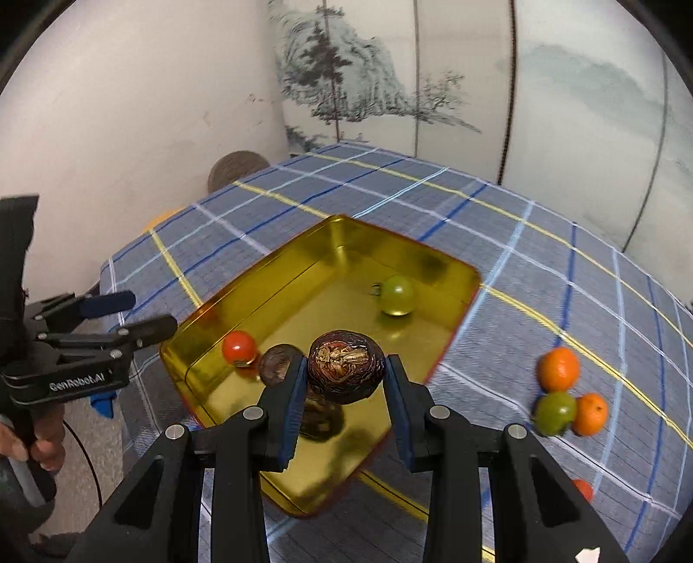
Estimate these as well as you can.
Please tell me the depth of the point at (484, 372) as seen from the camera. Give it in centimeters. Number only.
20.0
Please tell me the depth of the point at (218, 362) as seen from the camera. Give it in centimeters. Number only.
22.1
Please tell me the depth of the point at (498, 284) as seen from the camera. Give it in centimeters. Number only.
26.9
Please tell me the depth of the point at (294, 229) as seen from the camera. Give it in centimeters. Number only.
36.8
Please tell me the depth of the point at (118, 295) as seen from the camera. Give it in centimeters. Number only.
17.0
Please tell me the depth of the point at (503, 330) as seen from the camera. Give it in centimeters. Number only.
22.6
